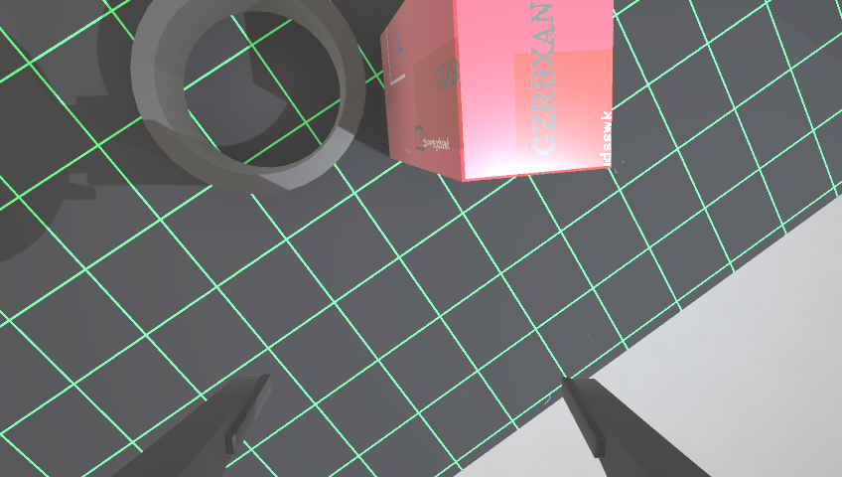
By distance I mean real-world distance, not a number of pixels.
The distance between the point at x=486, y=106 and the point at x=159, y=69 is 0.15 m.
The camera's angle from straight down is 17 degrees.
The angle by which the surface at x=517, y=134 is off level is 0 degrees.
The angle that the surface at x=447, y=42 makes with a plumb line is 0 degrees.
